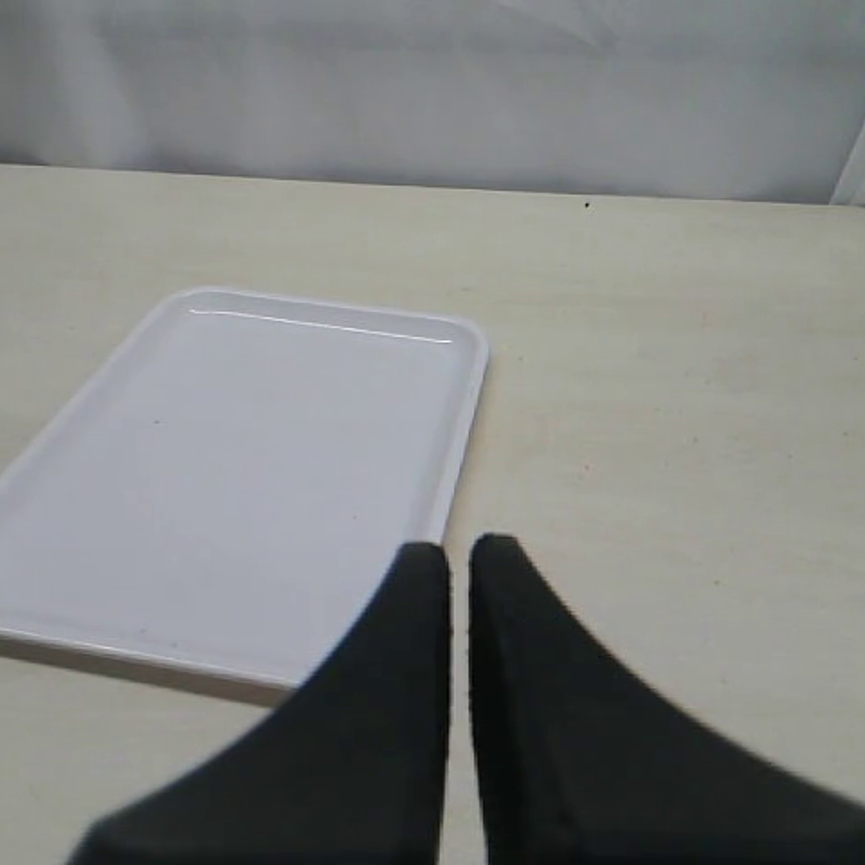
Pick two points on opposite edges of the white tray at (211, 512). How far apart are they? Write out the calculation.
Physical size ≈ 19.6 cm
Edge pixels: (32, 442), (445, 517)
Size in pixels = √((445 − 32)² + (517 − 442)²) = 420 px
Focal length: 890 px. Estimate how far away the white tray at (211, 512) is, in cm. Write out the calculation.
Distance from the camera = focal length × physical size / size in pixels = 890 × 19.6 / 420 = 41.5 cm
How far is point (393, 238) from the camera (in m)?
0.620
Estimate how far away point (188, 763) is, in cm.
29.8
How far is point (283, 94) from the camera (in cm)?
66.5
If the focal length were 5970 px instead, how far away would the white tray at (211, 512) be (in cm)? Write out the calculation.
Distance from the camera = focal length × physical size / size in pixels = 5970 × 19.6 / 420 = 278.6 cm
